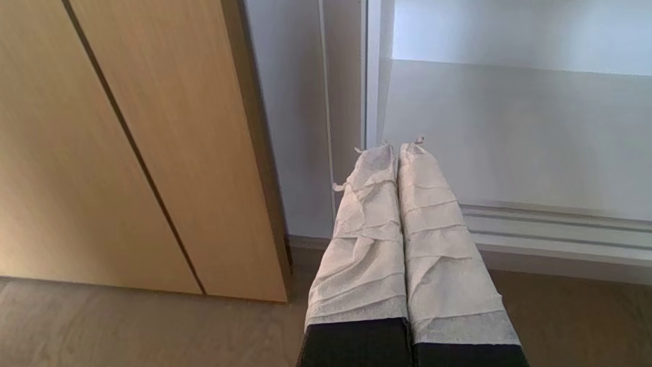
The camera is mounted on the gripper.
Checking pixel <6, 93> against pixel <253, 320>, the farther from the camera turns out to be pixel <253, 320>.
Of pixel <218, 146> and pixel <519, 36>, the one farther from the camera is pixel <519, 36>.
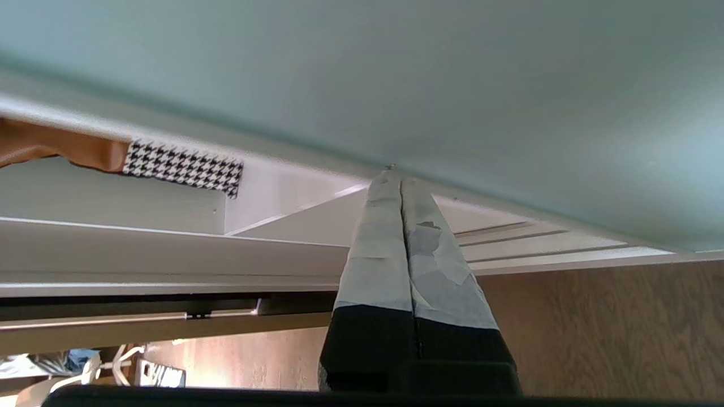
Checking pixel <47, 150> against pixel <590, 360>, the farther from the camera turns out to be pixel <590, 360>.
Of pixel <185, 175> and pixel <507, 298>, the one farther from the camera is pixel <507, 298>.
